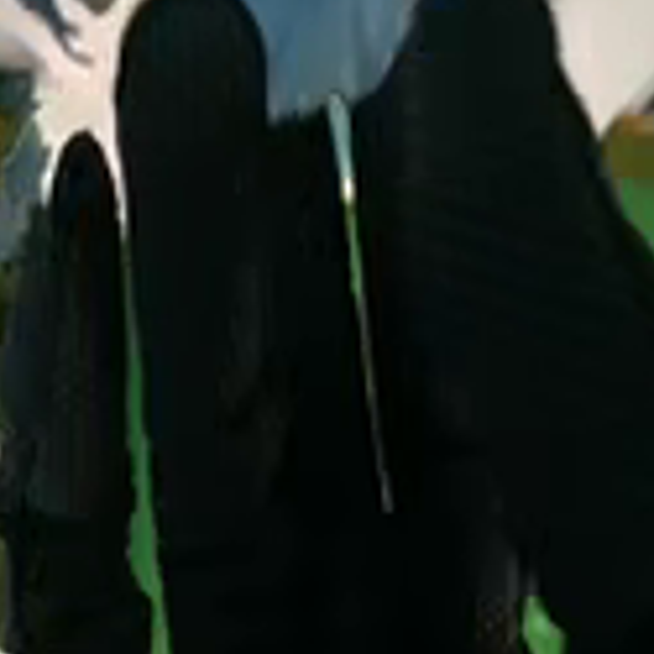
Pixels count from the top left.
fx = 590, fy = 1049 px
1. Work out whether the surface at (625, 23) or the surface at (614, 117) is the more distant one.
the surface at (614, 117)
2. Give me the depth of the surface at (619, 23).
approx. 18.7 cm
3. Which is farther from the spot the photo was taken from, the surface at (49, 112) or the surface at (363, 18)?
the surface at (49, 112)
4. Guess how far the surface at (7, 175) is from the lens.
approx. 17.8 cm
